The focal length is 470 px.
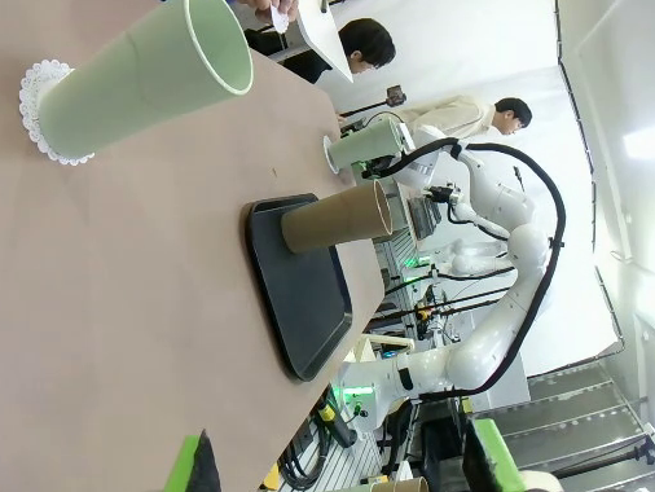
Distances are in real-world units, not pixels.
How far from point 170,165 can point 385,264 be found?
2.238 meters

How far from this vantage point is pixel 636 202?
3.101 m

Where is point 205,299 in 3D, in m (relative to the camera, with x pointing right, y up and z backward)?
(-0.129, -0.056, -0.483)

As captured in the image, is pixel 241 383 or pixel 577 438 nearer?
pixel 241 383

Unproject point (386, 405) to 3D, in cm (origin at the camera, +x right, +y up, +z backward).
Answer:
(15.0, -40.9, -115.0)

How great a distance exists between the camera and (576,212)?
341.4cm

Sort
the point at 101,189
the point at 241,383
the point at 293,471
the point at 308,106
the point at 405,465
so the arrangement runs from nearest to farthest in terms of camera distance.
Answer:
the point at 101,189, the point at 241,383, the point at 293,471, the point at 308,106, the point at 405,465

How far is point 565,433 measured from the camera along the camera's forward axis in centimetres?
386.8

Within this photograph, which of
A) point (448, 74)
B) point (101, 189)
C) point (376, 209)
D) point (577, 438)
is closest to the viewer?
point (101, 189)

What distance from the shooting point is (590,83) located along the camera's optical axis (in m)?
3.268

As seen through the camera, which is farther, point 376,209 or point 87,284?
point 376,209

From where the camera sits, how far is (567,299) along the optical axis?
10.850ft

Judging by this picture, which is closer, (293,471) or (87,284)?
(87,284)

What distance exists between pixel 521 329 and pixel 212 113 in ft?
2.837

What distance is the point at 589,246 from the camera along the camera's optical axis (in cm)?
344.0

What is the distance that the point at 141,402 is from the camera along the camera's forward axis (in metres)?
0.353

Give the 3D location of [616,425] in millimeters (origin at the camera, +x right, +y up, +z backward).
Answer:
(2725, -1662, -3606)

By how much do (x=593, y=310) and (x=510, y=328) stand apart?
2781 millimetres

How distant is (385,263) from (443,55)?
148.0 cm

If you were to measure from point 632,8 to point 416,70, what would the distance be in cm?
154.6

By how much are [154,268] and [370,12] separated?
2.871 meters

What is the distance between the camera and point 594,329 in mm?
3299

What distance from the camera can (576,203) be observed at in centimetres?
337.3
